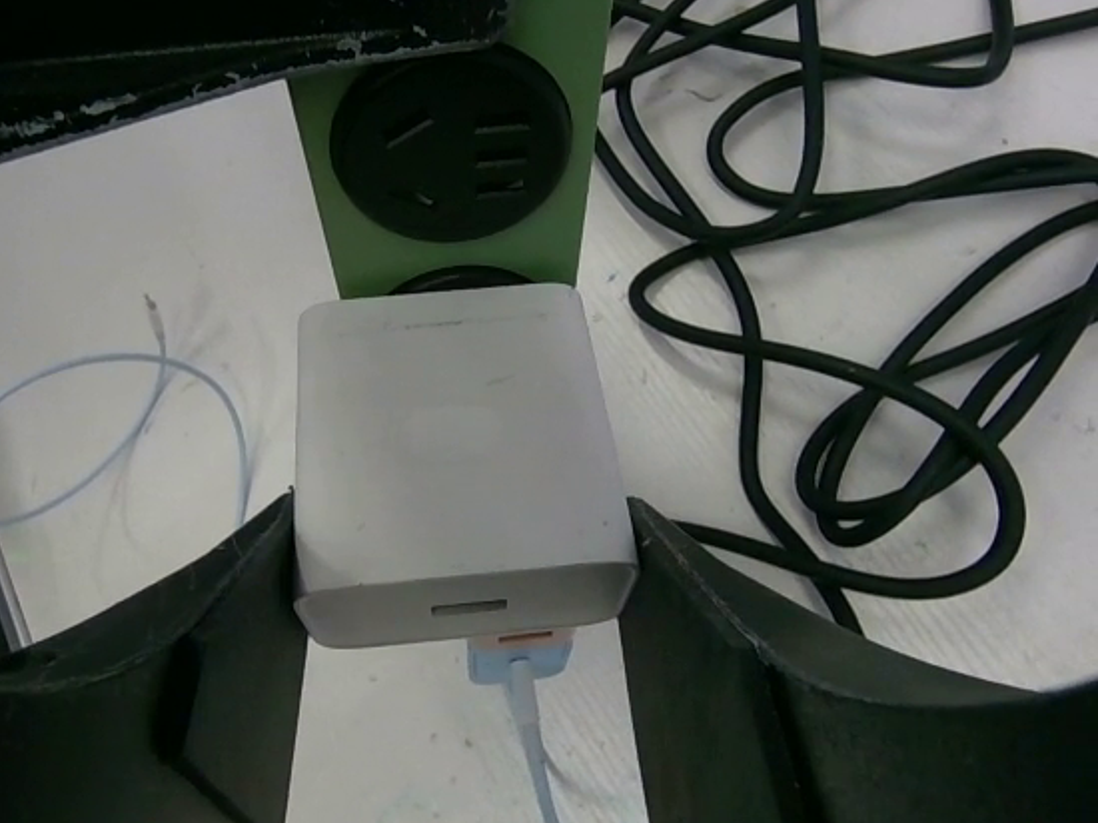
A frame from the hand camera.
Judging by depth from the camera, is the pale blue connector closer or farther than the white plug?
Farther.
From what you can see on screen, is the white plug up or down from the pale blue connector?
Up.
Is the measured width of the white plug below 4 inches? (Y/N)
Y.
